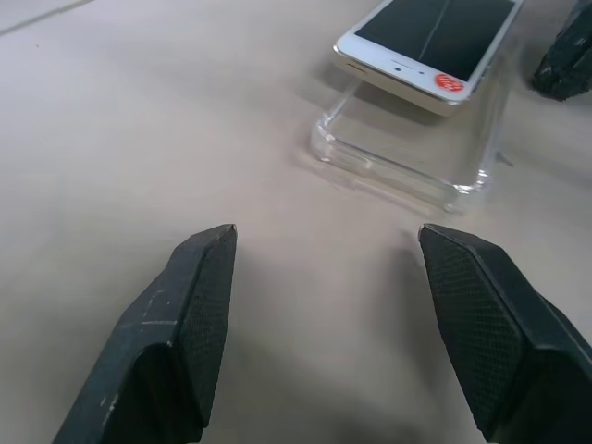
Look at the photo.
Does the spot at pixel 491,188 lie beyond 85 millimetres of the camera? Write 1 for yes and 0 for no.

1

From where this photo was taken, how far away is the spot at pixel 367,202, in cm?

The camera is 12.1 centimetres from the spot at pixel 367,202.

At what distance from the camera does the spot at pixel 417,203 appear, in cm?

It's roughly 12.2 centimetres from the lens.

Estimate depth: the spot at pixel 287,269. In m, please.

About 0.103 metres from the camera.

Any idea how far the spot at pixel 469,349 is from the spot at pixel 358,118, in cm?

It's about 9.6 centimetres.

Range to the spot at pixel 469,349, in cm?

Around 7.2 centimetres.

